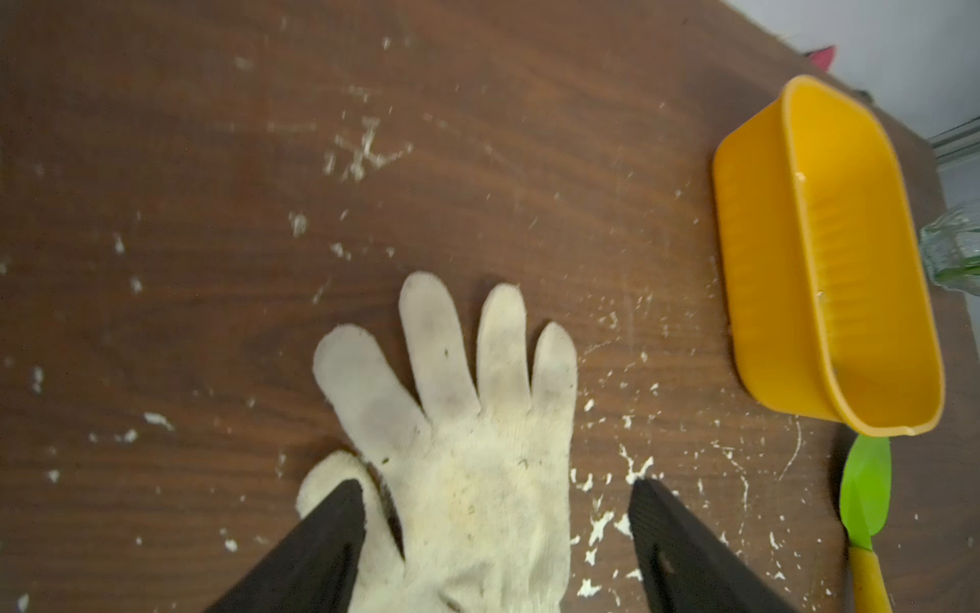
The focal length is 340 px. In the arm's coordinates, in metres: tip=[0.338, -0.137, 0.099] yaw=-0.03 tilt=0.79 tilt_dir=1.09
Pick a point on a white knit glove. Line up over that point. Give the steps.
White knit glove: pixel (478, 424)
Spot straight below the gripper: (428, 450)
Offset right in the image ~ 0.025 m
Offset up in the image ~ 0.011 m
Image right, in the arm's axes = (cos(yaw), sin(yaw)) = (cos(-0.03), sin(-0.03)) = (1.000, -0.030)
Image up, in the arm's axes = (-sin(yaw), cos(yaw)) = (0.030, 1.000)
Move = offset right * image right + offset up * image up = 0.025 * (1.000, -0.030) + 0.011 * (0.030, 1.000) = (0.025, 0.010) m
New position = tip + move = (0.338, -0.137) + (0.025, 0.010) = (0.363, -0.127) m
Distance to move = sqrt(0.025**2 + 0.010**2) = 0.027 m
Lined up already (within 0.02 m)? 0.027 >= 0.02, so no
